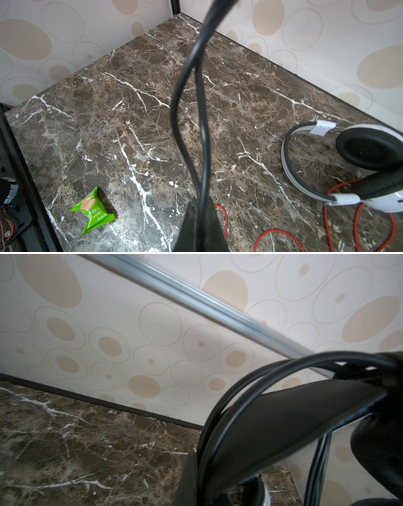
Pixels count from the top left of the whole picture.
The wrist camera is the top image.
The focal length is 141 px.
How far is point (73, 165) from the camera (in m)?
0.341
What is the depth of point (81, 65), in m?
0.543
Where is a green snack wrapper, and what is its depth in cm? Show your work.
Position in the image: (92, 209)
Opposite edges: (84, 198), (98, 227)
Apparent size = sqrt((98 - 84)**2 + (227 - 198)**2) = 32 px
True size ~ 6.1 cm
Distance from the camera = focal length * true size / apparent size = 141 * 6.1 / 32 = 26.9 cm
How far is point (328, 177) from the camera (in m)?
0.323
